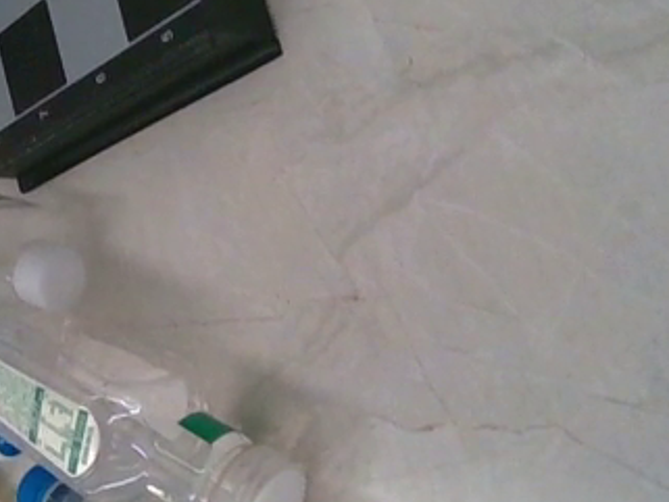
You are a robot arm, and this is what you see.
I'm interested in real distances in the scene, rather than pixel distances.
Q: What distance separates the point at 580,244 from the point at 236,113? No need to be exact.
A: 0.14 metres
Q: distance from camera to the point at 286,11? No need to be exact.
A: 0.32 metres
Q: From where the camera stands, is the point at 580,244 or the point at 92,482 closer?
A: the point at 580,244
